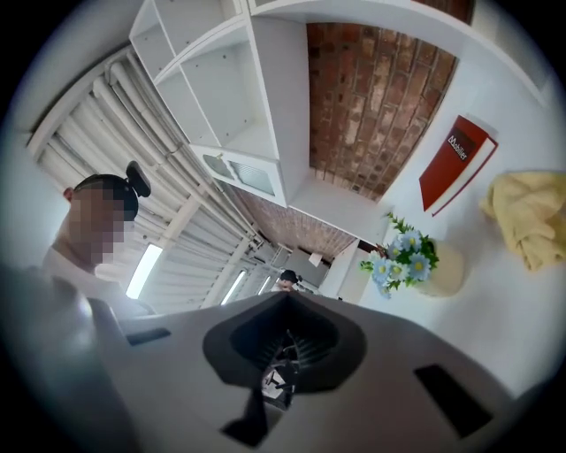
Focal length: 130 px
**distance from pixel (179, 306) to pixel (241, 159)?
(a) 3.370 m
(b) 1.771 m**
a

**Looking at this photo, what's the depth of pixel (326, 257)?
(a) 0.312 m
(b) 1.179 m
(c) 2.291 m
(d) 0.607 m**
c

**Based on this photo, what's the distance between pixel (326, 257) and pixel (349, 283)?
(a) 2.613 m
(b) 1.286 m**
b

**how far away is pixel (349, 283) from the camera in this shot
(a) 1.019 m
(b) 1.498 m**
a

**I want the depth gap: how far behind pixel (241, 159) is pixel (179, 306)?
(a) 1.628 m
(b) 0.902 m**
a

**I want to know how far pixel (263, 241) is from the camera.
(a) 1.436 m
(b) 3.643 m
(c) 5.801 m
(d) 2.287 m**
b

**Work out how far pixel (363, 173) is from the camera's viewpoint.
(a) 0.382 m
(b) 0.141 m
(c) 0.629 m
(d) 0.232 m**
c

